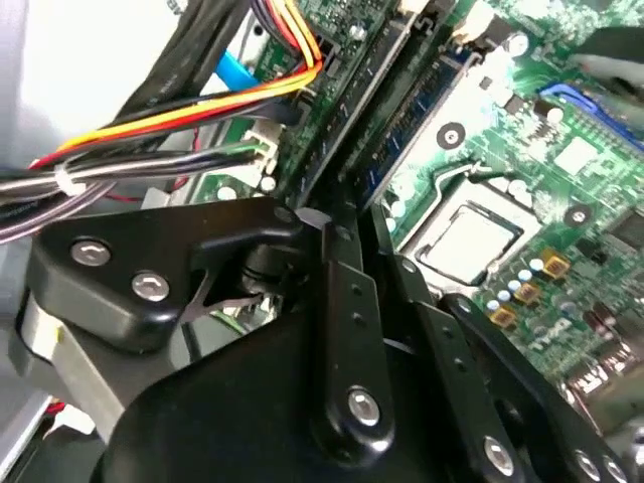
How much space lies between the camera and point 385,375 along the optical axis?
0.240 ft

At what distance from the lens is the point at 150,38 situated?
15.9 cm

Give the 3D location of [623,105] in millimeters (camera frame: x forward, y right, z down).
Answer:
(116, 89, -39)

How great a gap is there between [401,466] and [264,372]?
0.090 ft

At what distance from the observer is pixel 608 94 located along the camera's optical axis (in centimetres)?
12.0

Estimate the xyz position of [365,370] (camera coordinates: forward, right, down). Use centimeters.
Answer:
(7.2, 0.8, 2.4)

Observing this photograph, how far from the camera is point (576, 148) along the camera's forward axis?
0.542 ft

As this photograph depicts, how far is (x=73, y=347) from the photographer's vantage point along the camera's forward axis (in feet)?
0.229

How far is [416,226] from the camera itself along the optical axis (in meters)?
0.182

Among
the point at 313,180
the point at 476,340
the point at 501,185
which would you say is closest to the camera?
the point at 476,340

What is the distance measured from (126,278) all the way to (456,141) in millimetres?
137

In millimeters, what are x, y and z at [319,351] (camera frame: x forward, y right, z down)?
(76, 0, 22)

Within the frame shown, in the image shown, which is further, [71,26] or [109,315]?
[71,26]

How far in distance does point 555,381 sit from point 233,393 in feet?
0.808

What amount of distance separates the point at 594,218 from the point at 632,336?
0.265 ft

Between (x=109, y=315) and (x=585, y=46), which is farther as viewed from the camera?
(x=585, y=46)

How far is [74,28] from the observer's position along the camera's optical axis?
159 millimetres

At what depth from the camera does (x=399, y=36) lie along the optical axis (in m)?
0.115

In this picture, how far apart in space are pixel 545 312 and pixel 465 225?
3.19 inches

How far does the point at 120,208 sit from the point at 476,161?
167 mm

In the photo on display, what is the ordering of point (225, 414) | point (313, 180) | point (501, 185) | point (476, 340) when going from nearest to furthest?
point (225, 414) < point (476, 340) < point (313, 180) < point (501, 185)

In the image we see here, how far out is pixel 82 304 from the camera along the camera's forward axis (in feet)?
0.225
